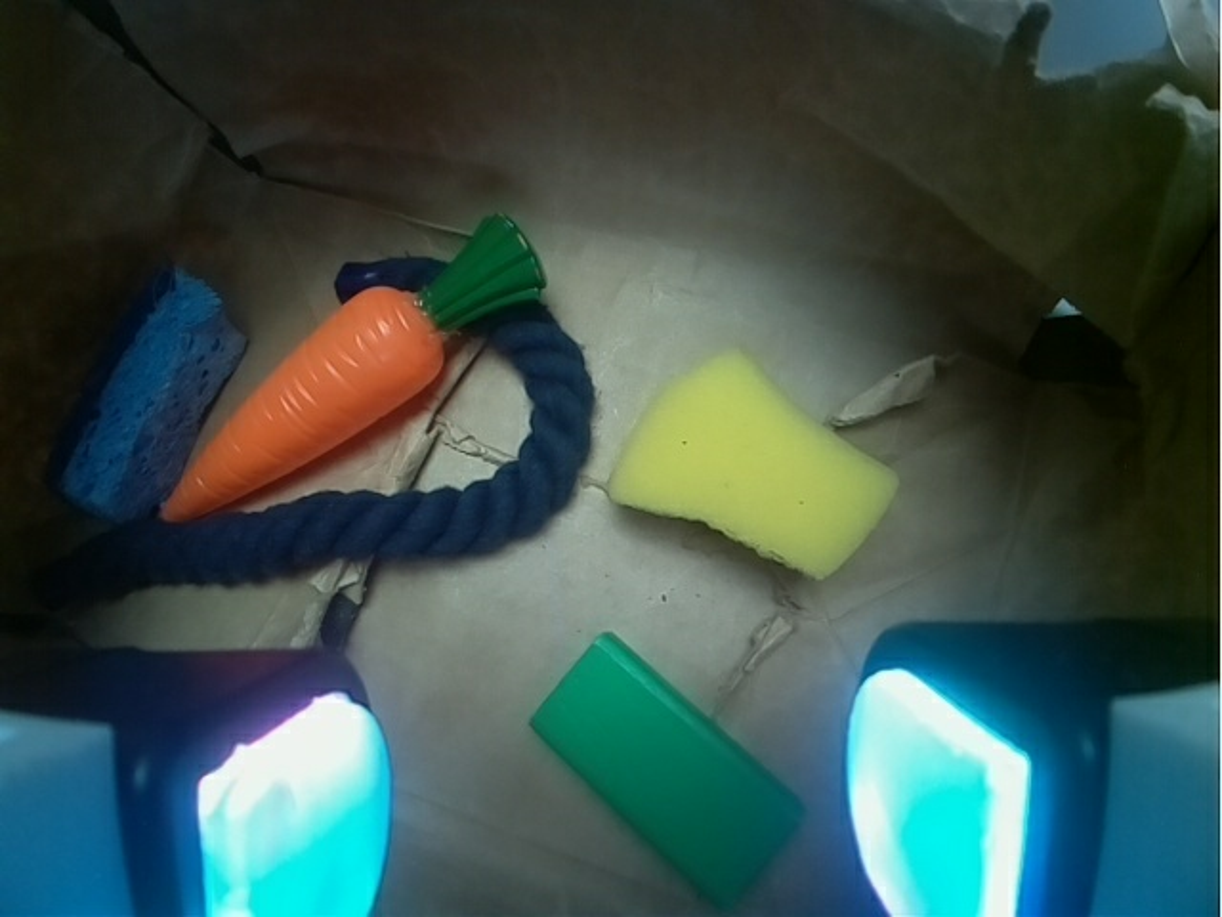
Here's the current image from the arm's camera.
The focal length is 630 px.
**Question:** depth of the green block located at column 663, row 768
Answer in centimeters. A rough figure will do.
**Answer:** 14

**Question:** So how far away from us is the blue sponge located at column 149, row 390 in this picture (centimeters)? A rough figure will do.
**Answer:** 16

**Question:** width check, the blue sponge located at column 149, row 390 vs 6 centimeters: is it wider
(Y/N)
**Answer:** N

